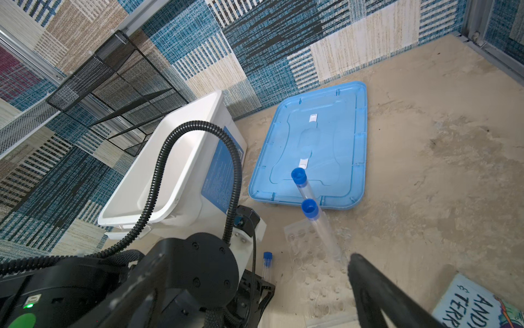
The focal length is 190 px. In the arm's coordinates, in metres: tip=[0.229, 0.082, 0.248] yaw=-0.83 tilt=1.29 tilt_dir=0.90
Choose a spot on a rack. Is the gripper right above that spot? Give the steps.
Rack: pixel (306, 256)
Where the gripper would land: (342, 320)
Gap right in the picture ≈ -0.034 m
Gap up in the picture ≈ 0.081 m
Picture right, in the arm's axes = (cos(yaw), sin(yaw)) = (cos(-0.83), sin(-0.83)) = (0.675, -0.738)
Picture up, in the arm's axes = (-sin(yaw), cos(yaw)) = (0.738, 0.675)
Move = gap right * picture right + gap up * picture up = -0.034 * (0.675, -0.738) + 0.081 * (0.738, 0.675) = (0.037, 0.080) m
Goal = tip + move = (0.229, 0.082) + (0.037, 0.080) = (0.266, 0.162) m
Length of the move = sqrt(0.037^2 + 0.080^2) = 0.088 m
Lined up (within 0.02 m)? 0.088 >= 0.02, so no
